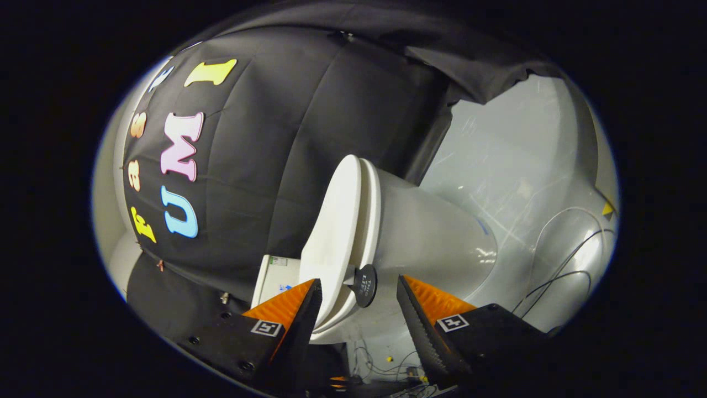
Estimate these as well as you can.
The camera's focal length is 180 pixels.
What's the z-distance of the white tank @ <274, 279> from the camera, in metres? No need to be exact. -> Around 0.37 m
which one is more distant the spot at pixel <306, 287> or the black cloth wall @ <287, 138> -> The black cloth wall @ <287, 138>
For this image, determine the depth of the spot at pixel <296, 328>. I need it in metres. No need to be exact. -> Around 0.07 m
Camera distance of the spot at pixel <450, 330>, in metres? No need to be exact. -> Around 0.06 m
